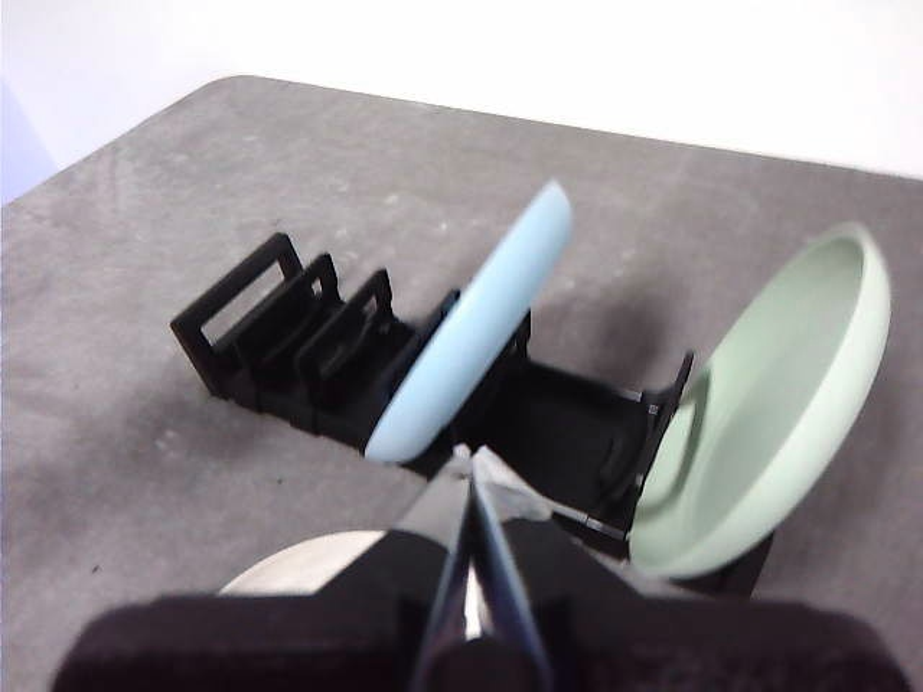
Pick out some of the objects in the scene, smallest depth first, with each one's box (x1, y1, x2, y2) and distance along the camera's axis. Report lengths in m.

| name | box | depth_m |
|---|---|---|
| white plate | [365, 182, 571, 463] | 0.296 |
| light green bowl | [629, 223, 890, 578] | 0.336 |

